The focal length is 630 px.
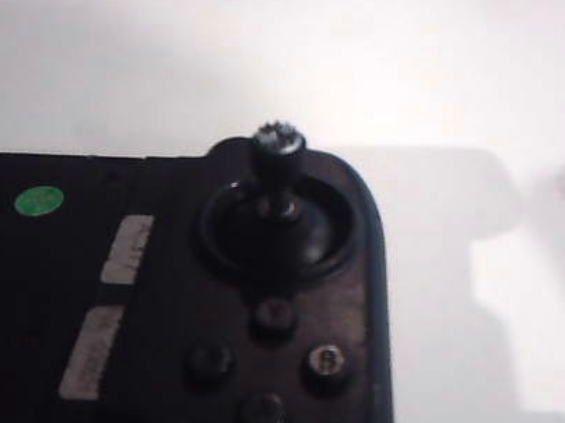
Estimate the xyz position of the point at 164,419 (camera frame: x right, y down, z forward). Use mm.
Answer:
(-18, 31, 95)

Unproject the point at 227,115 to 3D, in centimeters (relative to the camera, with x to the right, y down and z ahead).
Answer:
(-1.7, -3.0, 20.2)

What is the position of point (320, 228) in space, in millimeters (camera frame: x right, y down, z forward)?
(7, 3, 117)

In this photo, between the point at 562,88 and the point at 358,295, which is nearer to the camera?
the point at 358,295

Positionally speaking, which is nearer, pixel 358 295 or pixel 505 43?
pixel 358 295

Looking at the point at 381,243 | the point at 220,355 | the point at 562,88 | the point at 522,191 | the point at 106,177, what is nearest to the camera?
the point at 220,355

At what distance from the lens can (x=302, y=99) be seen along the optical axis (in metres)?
0.206

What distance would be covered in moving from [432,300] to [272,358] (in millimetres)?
69

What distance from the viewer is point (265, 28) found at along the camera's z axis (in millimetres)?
231

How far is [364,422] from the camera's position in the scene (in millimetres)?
91

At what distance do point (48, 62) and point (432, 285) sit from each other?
14.7cm

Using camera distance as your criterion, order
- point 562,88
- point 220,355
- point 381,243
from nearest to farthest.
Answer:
point 220,355 → point 381,243 → point 562,88

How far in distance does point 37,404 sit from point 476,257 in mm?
110

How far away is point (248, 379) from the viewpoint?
0.098m

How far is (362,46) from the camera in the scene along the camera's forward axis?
0.734 feet

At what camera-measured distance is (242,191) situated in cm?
12.4

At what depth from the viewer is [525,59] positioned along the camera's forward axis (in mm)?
218

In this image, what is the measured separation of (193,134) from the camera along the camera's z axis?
0.646 ft

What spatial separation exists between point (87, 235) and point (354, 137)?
3.59 inches

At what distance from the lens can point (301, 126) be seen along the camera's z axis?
19.9 centimetres

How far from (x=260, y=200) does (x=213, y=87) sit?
0.102 metres

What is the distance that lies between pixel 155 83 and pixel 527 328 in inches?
5.39

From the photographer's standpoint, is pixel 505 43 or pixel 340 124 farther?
pixel 505 43
